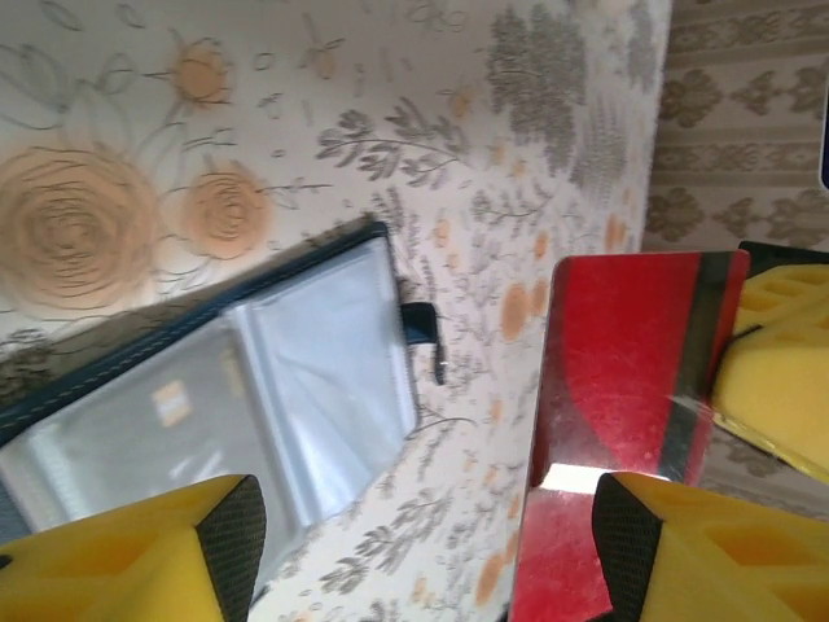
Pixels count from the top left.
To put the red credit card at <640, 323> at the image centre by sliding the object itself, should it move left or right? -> left
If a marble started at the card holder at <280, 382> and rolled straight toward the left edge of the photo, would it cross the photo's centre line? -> no
